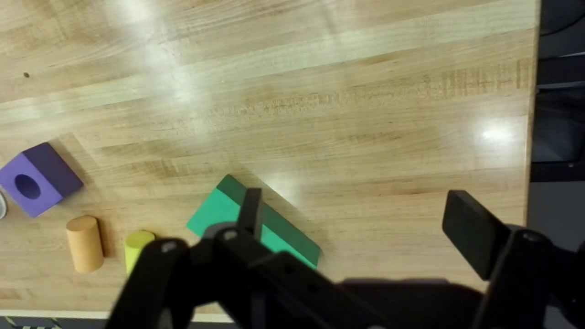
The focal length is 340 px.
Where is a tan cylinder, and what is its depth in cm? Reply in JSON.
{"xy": [82, 227], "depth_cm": 47.0}
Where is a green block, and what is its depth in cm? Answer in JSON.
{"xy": [283, 238], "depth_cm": 39.4}
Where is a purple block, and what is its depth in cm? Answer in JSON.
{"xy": [39, 179], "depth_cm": 43.6}
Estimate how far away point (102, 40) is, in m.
0.38
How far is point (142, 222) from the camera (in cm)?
48.0
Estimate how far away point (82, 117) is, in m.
0.42
